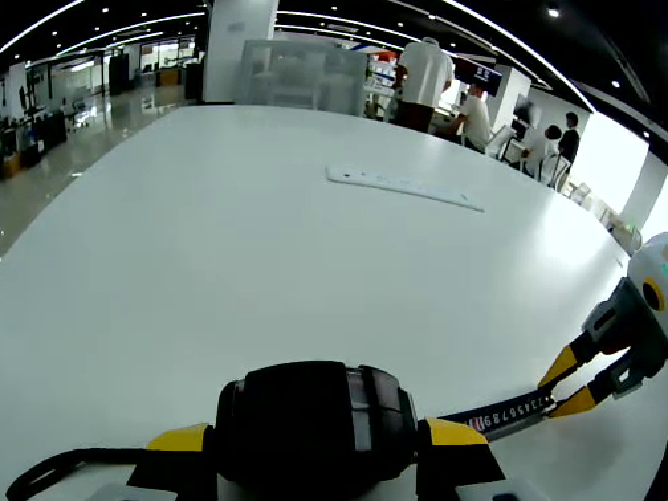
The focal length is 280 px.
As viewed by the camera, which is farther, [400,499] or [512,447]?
[512,447]

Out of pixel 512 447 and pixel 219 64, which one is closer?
pixel 512 447

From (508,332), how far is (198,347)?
25.2cm

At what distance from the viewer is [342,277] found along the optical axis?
0.754ft

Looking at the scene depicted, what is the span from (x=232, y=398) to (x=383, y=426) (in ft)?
0.17

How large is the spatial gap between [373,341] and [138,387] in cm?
16.2

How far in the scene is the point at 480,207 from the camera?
0.40 meters

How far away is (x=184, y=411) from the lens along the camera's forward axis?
12.6cm

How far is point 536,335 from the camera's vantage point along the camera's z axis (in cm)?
21.2

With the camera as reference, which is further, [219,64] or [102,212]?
[219,64]

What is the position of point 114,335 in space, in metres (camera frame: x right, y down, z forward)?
(-0.158, 0.056, 0.151)

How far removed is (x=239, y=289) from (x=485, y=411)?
7.81 inches

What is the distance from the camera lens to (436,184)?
1.388 feet

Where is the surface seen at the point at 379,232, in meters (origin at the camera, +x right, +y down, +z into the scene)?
(0.047, -0.019, 0.290)

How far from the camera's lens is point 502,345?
198mm

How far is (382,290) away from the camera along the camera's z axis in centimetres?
22.5

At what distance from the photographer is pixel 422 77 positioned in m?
1.86

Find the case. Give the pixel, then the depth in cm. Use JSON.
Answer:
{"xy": [310, 411], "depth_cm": 7.2}
